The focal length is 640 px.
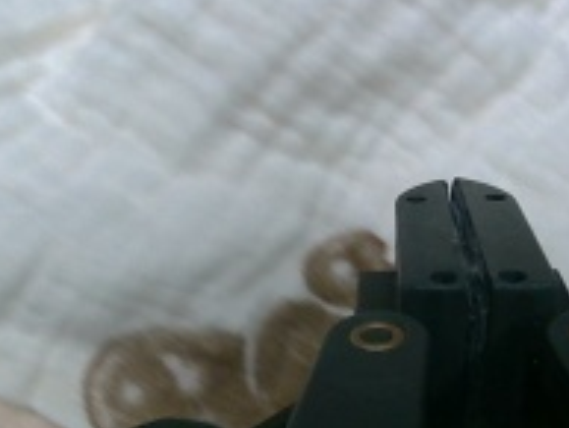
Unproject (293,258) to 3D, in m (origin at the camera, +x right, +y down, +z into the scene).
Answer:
(0.002, 0.010, 0.140)

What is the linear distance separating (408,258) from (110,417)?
0.074 m

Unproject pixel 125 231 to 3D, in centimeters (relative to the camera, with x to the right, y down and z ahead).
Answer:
(-3.3, 0.4, 14.3)

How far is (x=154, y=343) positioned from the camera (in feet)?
0.442

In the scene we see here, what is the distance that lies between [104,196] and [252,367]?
0.160 ft

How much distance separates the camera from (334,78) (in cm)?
15.5

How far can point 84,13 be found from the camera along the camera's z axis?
16.3 centimetres

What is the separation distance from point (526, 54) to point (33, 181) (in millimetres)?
119

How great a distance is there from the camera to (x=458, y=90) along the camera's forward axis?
0.504 ft

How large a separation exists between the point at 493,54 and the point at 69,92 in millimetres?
100

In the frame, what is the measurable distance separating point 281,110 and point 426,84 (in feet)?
0.117

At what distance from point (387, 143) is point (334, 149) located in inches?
0.49

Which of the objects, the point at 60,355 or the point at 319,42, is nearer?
the point at 60,355

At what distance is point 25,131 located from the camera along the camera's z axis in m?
0.152

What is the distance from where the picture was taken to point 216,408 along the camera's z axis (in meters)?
0.130

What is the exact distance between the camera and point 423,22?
6.32 inches

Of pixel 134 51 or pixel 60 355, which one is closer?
pixel 60 355

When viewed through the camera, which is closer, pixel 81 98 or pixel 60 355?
pixel 60 355

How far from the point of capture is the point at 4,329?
0.449ft

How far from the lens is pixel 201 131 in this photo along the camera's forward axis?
0.151 meters

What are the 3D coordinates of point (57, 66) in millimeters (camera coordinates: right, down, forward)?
(-50, -33, 158)
